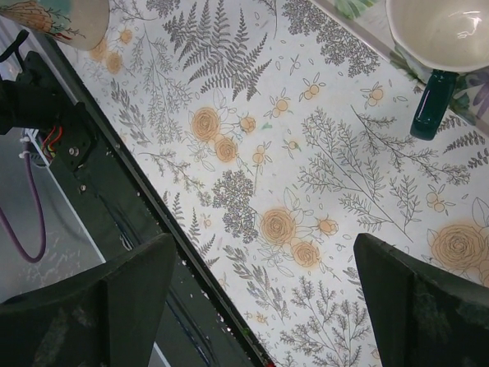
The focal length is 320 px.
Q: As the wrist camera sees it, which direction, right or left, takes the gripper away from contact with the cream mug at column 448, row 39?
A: Left
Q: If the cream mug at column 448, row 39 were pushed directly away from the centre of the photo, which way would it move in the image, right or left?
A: Right
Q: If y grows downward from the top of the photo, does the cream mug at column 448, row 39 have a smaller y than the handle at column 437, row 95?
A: Yes
